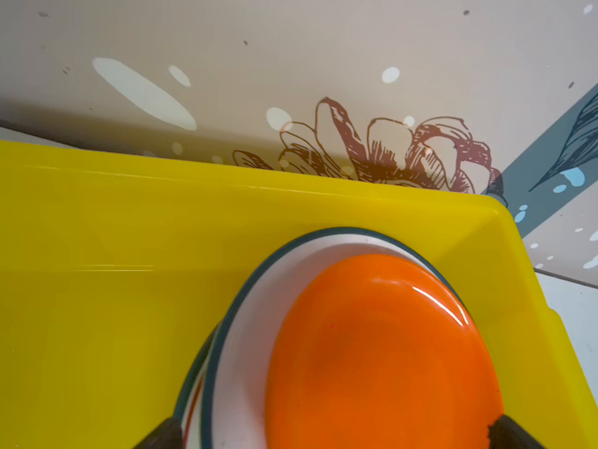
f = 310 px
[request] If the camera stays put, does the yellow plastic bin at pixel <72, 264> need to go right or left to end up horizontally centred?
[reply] Right
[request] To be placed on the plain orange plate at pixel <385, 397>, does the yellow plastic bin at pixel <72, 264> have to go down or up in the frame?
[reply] Down
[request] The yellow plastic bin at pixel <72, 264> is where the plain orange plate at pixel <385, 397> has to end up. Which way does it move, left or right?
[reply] Left
